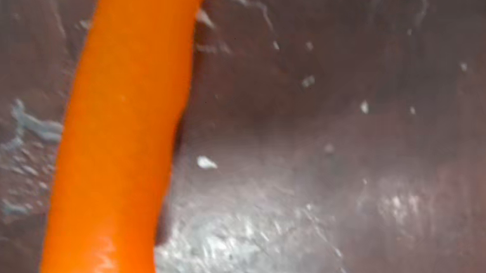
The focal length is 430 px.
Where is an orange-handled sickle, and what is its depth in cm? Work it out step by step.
Position in the image: (132, 73)
Edge pixels: (90, 31), (192, 49)
Size in pixels = √((192 - 90)² + (49 - 31)²) = 104 px
Real size ≈ 2.5 cm
Depth = focal length × real size / size in pixels = 430 × 2.5 / 104 = 10.3 cm
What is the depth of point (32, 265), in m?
0.141
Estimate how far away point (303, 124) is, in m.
0.125
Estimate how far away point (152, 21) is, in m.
0.101
